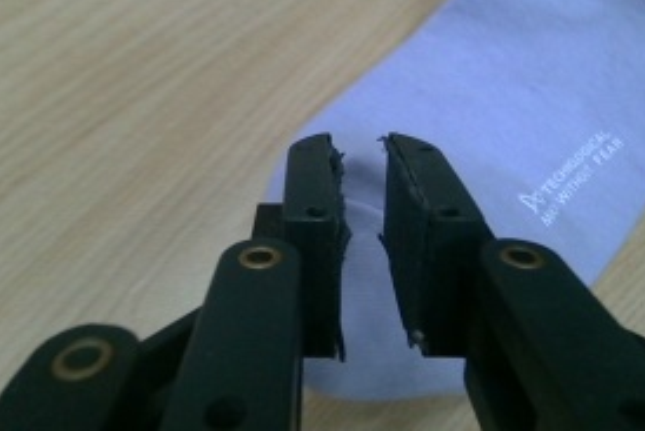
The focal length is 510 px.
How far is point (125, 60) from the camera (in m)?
0.162
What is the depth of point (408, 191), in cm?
8.4
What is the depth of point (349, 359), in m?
0.101
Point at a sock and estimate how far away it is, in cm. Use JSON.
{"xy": [615, 29], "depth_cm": 16.6}
